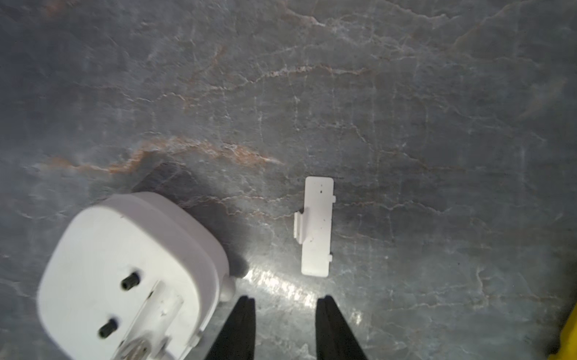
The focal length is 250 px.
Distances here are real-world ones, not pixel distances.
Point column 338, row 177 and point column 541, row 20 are 0.126 meters apart.
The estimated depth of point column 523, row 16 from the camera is 0.127 meters.
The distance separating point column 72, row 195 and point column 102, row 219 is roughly 0.075 meters.
